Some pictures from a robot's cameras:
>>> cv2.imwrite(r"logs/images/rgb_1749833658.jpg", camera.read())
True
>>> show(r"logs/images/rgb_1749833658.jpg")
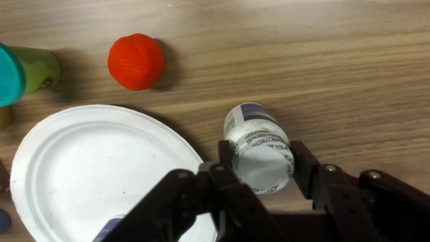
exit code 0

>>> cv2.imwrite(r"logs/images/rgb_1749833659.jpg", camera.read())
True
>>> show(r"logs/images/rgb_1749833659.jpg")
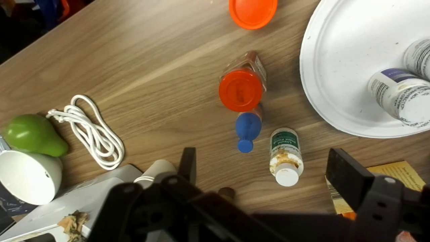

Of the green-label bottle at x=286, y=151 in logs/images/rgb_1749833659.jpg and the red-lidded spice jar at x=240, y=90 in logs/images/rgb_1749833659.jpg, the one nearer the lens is the red-lidded spice jar.
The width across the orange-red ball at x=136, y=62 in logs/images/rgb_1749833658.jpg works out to 44 millimetres.
